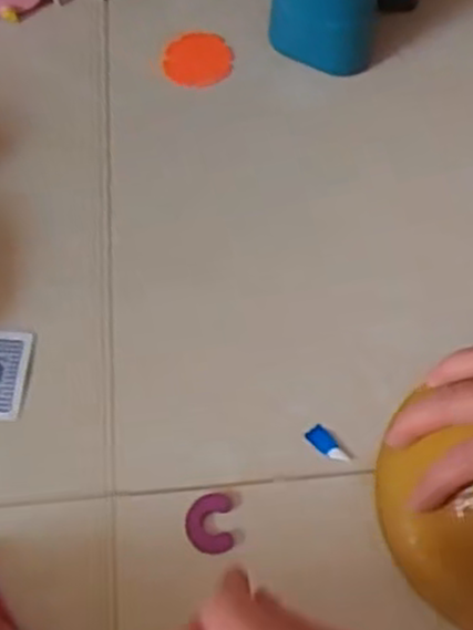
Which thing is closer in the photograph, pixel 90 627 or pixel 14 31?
pixel 90 627

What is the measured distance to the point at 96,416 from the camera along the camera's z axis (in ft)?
1.751

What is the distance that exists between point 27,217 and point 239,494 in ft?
0.765

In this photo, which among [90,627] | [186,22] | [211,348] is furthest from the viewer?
[186,22]

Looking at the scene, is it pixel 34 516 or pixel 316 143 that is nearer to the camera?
pixel 34 516

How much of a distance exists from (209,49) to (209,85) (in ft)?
0.117

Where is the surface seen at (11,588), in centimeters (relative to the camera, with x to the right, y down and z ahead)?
(-12.7, 15.5, 50.5)

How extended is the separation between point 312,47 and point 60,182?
19.6cm

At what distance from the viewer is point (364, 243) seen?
57.6 cm

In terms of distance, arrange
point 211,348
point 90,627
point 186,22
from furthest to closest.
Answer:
1. point 186,22
2. point 211,348
3. point 90,627

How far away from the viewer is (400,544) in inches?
18.76

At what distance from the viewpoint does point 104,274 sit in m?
0.572

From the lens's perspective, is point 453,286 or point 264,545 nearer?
point 264,545

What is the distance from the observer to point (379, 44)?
1.983ft

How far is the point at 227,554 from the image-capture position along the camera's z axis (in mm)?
497

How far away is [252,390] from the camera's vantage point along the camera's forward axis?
537mm

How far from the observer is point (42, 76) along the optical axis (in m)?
0.625

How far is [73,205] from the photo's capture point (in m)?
0.586

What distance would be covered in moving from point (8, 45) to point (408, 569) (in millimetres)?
460

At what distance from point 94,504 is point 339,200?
25.3 centimetres

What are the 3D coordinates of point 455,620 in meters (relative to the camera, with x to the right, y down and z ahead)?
(0.119, 0.165, 0.471)

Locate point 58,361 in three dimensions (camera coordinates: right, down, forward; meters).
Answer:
(-0.110, 0.028, 0.546)

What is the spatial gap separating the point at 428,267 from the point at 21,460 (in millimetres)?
284
